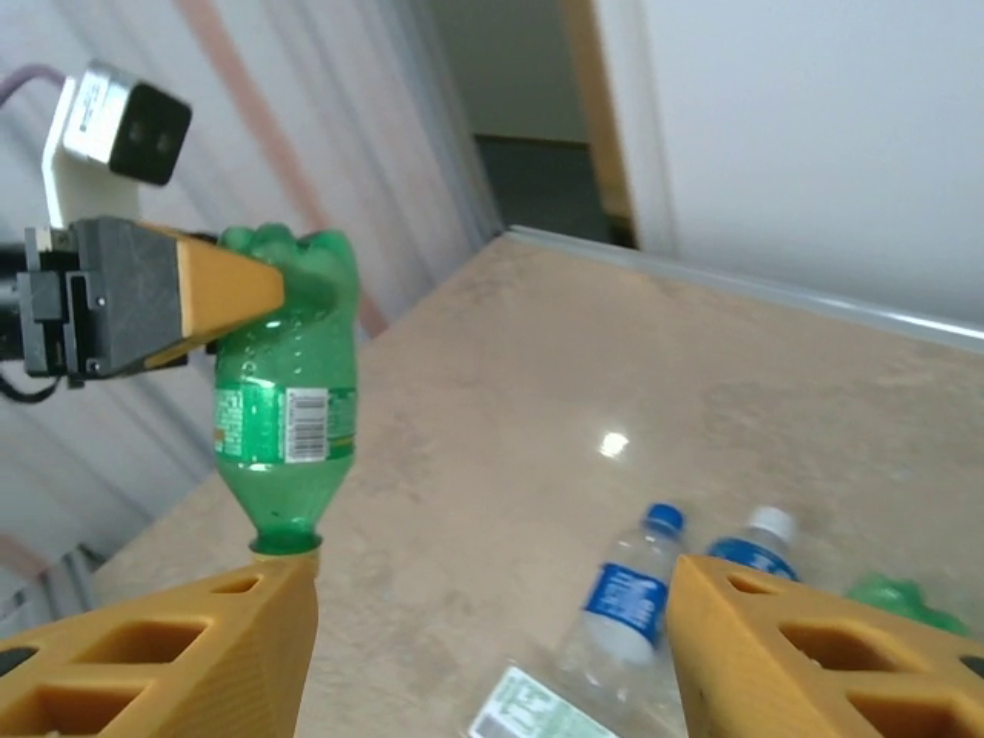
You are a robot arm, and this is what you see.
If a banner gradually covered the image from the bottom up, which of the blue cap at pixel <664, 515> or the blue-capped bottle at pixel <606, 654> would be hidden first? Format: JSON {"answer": "the blue-capped bottle"}
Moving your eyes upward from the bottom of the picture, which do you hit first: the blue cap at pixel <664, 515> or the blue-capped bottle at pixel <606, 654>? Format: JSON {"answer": "the blue-capped bottle"}
